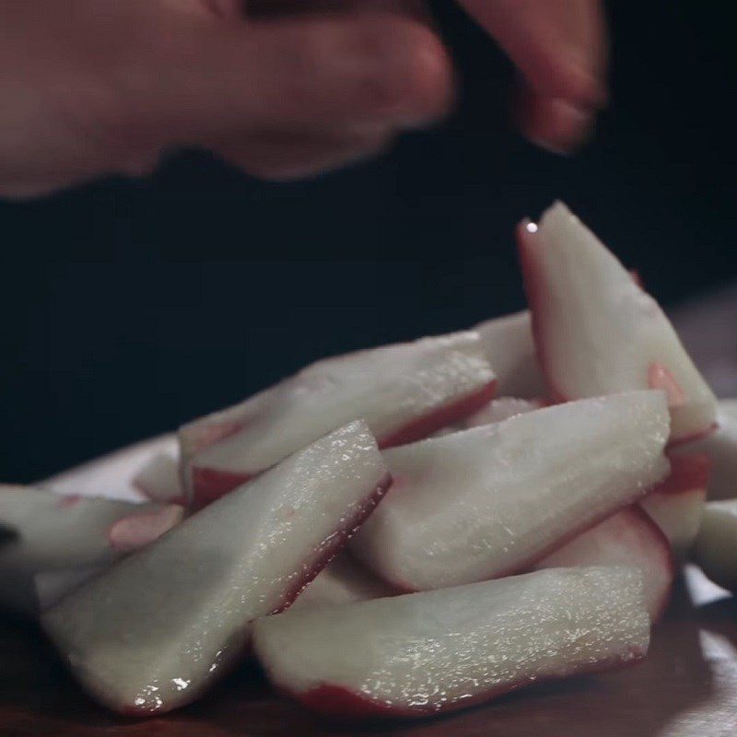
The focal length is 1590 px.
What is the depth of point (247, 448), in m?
0.269
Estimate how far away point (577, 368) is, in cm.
28.5
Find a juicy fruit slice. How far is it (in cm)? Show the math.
Location: (456, 642)
Opposite edges: (268, 670), (647, 614)
Apparent size = sqrt((647 - 268)^2 + (670 - 614)^2) = 383 px
True size ≈ 5.5 cm
Distance = focal length * true size / apparent size = 1590 * 5.5 / 383 = 22.8 cm
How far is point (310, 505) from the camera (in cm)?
23.6
